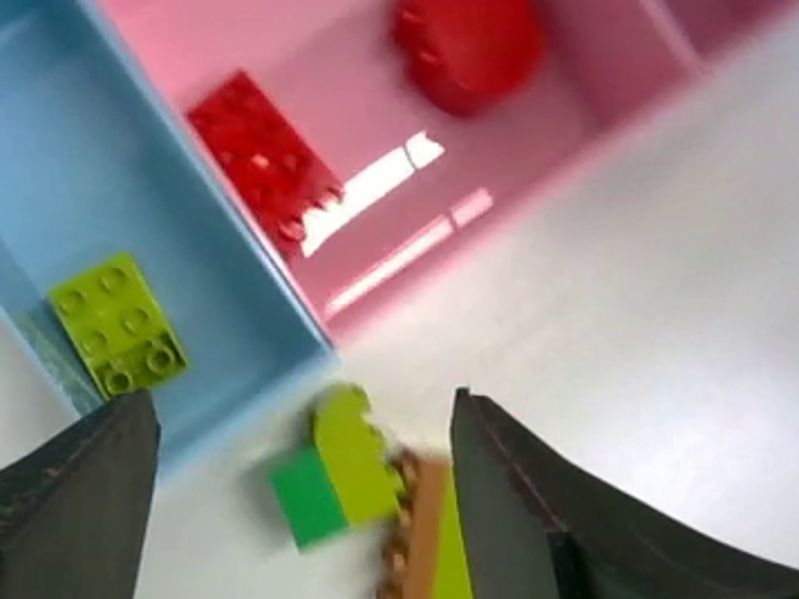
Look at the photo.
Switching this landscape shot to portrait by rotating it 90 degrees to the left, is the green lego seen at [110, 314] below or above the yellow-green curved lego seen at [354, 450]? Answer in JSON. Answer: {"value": "below"}
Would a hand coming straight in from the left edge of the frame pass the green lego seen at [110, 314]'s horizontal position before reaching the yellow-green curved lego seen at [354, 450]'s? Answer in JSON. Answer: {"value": "yes"}
